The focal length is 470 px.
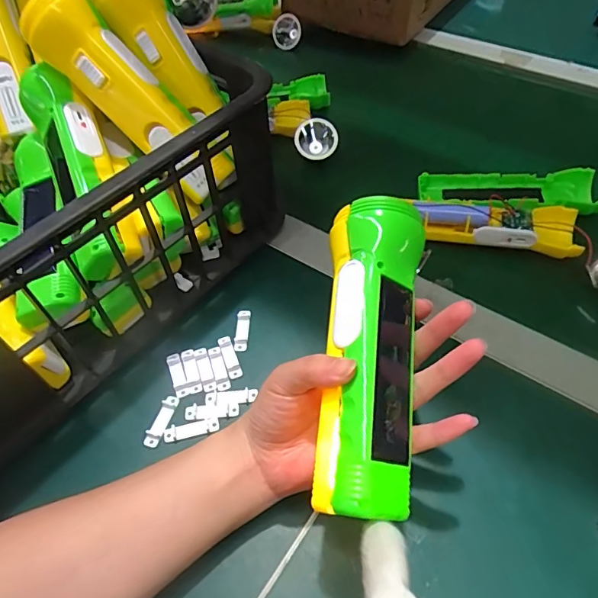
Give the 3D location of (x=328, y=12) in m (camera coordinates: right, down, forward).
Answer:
(0.043, -0.417, 0.678)

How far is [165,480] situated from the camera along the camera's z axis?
260mm

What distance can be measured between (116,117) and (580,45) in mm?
684

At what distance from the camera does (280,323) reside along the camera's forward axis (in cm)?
37.4

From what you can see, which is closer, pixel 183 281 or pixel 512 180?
pixel 183 281

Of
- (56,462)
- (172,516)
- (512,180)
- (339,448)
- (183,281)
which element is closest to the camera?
(339,448)

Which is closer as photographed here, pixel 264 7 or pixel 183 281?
pixel 183 281

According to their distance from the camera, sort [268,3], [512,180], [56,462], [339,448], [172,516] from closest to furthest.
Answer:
[339,448] → [172,516] → [56,462] → [512,180] → [268,3]

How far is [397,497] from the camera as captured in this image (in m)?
0.214

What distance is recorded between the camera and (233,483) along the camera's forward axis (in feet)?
0.849

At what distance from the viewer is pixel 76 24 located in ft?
0.998

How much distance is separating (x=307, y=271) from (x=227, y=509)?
0.669 ft

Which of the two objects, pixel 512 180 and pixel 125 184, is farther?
pixel 512 180

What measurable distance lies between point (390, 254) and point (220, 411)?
0.533 feet

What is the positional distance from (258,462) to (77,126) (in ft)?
0.871

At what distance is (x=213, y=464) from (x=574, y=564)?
208 mm

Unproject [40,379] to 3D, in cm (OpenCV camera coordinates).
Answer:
(-17.1, 5.3, 30.7)

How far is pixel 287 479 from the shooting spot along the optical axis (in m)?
0.257

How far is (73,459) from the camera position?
1.016 ft

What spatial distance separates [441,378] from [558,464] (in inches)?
4.90

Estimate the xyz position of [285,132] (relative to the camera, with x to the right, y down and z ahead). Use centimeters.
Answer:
(-1.5, -18.5, 51.7)

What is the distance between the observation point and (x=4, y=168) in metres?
0.403

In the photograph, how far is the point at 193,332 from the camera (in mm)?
367
